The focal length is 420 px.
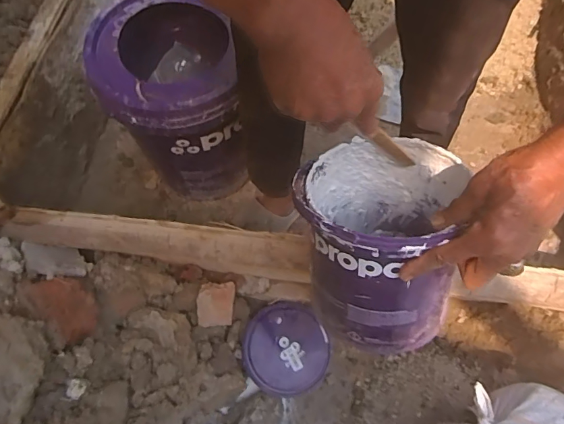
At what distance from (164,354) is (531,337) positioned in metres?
0.65

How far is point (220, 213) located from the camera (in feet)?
3.24

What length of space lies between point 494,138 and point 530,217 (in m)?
0.84

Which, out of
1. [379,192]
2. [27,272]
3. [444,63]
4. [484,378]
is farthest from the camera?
[484,378]

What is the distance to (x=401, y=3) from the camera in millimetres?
491

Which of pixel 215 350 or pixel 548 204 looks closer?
pixel 548 204

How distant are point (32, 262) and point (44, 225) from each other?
6.7cm

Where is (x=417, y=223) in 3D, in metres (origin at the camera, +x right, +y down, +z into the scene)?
(0.185, 0.016, 0.568)

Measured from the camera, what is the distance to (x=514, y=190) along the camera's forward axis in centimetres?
32.0

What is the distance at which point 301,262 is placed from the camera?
649 mm

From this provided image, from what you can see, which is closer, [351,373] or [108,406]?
[108,406]

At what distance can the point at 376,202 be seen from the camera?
0.57 m

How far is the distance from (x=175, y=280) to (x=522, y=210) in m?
0.65

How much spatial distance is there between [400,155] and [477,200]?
0.499 ft

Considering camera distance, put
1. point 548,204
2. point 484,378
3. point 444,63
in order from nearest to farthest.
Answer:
point 548,204, point 444,63, point 484,378

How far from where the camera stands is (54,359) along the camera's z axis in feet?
2.04

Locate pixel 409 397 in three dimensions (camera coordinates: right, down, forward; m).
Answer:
(0.229, 0.333, 0.747)

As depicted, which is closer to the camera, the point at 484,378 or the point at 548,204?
the point at 548,204

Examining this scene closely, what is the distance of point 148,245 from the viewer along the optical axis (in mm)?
660

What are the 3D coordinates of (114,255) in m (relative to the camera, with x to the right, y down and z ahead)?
(-0.303, 0.079, 0.750)

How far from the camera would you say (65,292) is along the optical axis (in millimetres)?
668

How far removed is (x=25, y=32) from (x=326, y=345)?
865 mm

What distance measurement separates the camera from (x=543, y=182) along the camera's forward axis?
0.31 m
